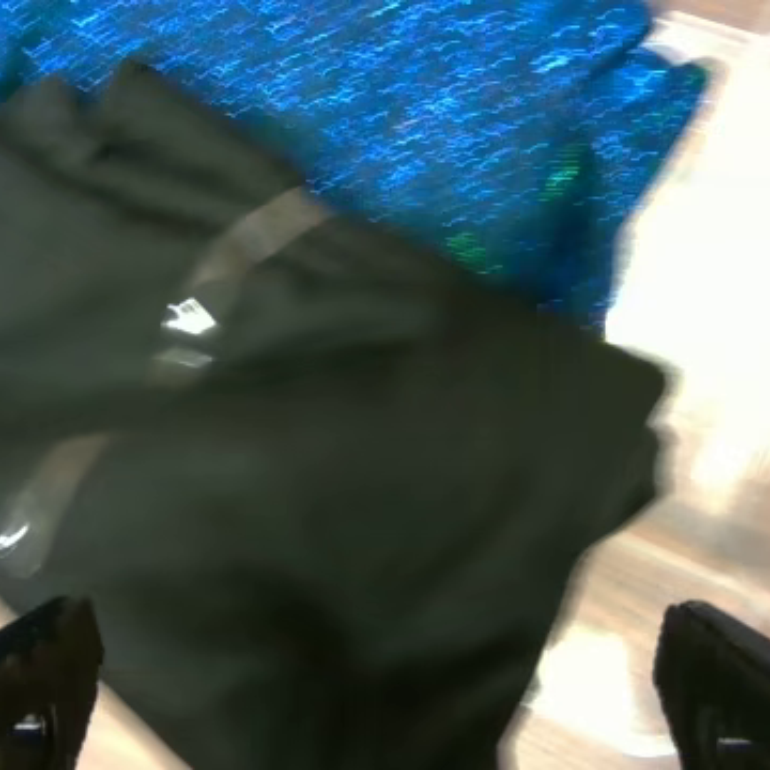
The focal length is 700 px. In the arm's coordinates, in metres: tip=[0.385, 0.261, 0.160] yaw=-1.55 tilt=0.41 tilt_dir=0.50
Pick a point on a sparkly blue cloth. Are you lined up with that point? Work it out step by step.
Sparkly blue cloth: at (475, 118)
Spot straight below the gripper: (447, 488)
Error right in the picture ≈ 0.005 m
Error up in the picture ≈ 0.102 m
Picture right, in the arm's axes = (cos(yaw), sin(yaw)) = (cos(-1.55), sin(-1.55)) = (0.021, -1.000)
Picture up, in the arm's axes = (-sin(yaw), cos(yaw)) = (1.000, 0.021)
Move = error right × picture right + error up × picture up = 0.005 × (0.021, -1.000) + 0.102 × (1.000, 0.021) = (0.102, -0.003) m
New position = tip + move = (0.385, 0.261) + (0.102, -0.003) = (0.487, 0.258) m
Length of the move = √(0.102² + (-0.003)²) = 0.102 m
Lined up (within 0.02 m)? 0.102 ≥ 0.02, so no
